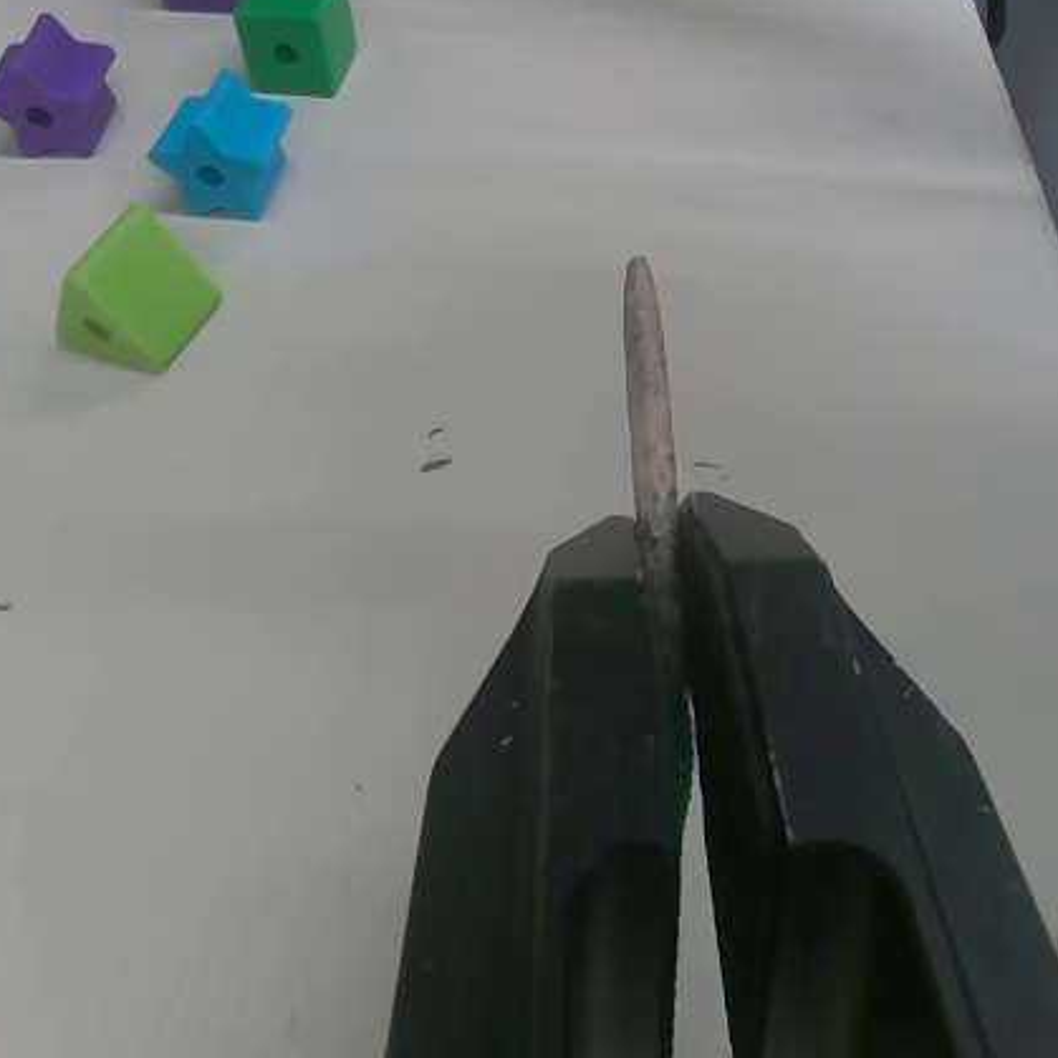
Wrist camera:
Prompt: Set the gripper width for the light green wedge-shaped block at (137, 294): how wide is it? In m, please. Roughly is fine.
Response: 0.03

